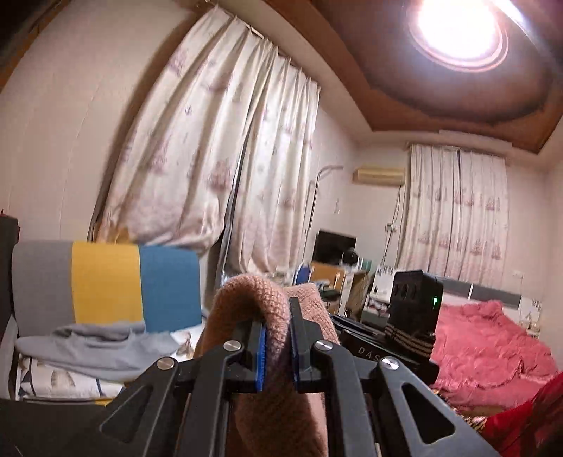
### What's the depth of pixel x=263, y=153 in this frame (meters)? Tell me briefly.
The range from the camera to pixel x=263, y=153 is 1.52 m.

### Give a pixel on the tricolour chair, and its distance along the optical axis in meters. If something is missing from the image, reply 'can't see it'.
x=106, y=281, 0.77 m

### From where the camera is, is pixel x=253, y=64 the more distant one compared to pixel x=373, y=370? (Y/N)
Y

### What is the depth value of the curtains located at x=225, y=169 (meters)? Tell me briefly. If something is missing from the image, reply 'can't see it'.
The curtains located at x=225, y=169 lies at roughly 1.34 m from the camera.

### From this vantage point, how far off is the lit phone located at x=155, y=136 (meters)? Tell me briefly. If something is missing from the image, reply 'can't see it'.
can't see it

